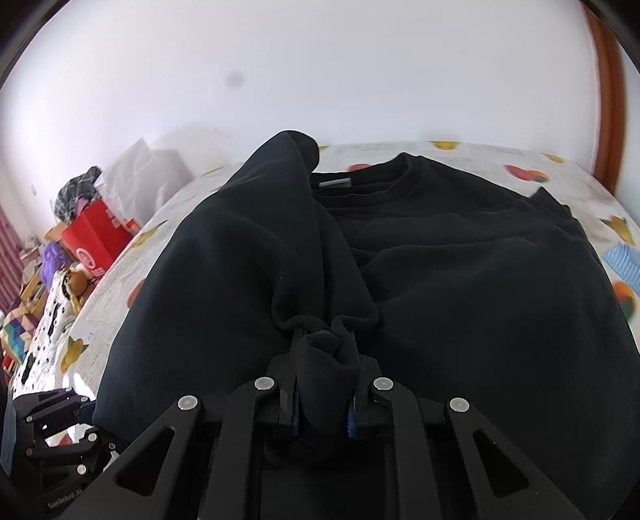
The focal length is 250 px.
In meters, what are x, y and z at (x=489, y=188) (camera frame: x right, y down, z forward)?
(0.170, -0.075, 0.201)

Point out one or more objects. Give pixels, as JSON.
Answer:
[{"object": "dark sweatshirt", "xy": [461, 272]}]

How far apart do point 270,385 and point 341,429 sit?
30 millimetres

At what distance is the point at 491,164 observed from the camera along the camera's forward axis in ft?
0.971

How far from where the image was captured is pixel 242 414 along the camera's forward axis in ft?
0.199

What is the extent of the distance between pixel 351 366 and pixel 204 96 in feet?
1.931

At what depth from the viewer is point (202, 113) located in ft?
1.470

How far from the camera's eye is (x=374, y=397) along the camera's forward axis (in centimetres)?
7.1

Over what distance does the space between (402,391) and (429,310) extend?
0.074 metres

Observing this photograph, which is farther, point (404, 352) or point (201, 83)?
point (201, 83)

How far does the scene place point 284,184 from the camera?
165 millimetres

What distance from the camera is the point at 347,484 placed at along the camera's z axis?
8.2 centimetres

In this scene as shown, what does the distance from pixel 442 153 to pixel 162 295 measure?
0.414m

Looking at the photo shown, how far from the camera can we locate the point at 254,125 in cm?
45.6

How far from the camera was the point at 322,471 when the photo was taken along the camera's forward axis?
0.088 meters

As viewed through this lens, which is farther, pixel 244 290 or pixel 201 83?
pixel 201 83

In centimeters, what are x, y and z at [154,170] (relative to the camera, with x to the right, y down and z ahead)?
(-41.1, -22.9, 49.0)

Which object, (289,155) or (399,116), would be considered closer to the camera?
(289,155)
